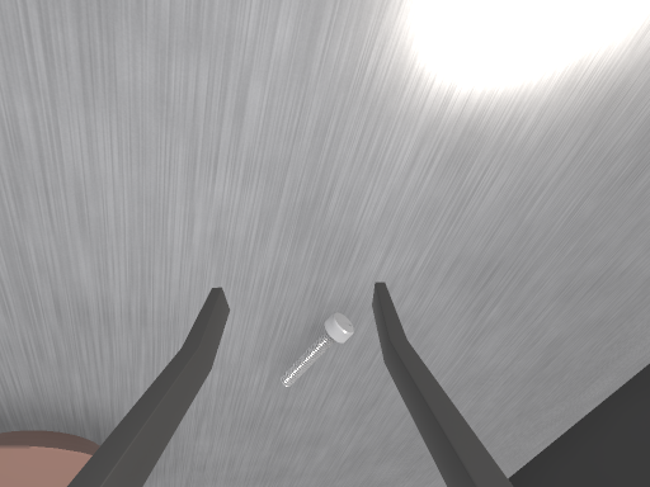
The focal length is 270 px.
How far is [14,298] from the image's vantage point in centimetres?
13.9

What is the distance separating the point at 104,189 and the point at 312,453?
0.32 m

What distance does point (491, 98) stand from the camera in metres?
0.14

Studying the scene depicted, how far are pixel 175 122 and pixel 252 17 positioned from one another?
52 millimetres

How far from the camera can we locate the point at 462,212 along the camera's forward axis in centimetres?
17.0

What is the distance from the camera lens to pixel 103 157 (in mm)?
116

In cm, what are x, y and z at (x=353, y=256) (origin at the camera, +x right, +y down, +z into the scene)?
(1.8, 0.8, 17.0)

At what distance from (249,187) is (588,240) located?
0.833 feet

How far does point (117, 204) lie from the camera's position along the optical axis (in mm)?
126

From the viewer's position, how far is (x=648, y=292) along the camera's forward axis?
0.27 m

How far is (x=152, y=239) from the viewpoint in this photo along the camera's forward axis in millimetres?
138

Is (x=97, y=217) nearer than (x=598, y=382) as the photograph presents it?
Yes

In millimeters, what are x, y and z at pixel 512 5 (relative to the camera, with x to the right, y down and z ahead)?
(83, -105, 119)

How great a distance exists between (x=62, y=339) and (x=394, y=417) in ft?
0.96

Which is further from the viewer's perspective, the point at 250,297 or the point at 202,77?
the point at 250,297

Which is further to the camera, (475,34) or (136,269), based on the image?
(136,269)

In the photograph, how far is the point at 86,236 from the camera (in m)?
0.13
